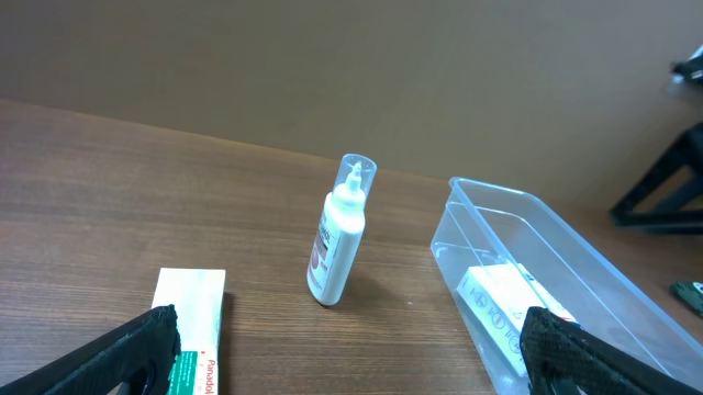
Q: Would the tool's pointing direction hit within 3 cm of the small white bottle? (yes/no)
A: No
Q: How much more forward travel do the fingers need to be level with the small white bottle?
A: Looks like 18.0 cm.
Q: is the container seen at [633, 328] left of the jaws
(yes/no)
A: No
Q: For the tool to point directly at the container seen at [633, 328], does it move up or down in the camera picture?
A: I'd say down.
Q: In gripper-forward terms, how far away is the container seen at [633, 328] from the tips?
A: 16.2 cm ahead.
